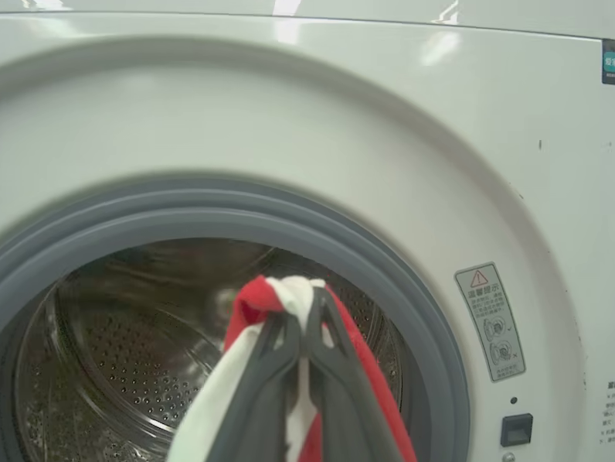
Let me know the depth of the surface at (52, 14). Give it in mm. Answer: 166 millimeters.
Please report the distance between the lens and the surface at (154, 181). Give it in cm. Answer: 19.0 centimeters.
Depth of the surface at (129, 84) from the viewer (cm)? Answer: 17.9 centimeters.
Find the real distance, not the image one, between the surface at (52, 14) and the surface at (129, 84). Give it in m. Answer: 0.043 meters.
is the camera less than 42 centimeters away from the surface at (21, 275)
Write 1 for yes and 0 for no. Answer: 1
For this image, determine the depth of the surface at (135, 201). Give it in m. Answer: 0.186 meters.
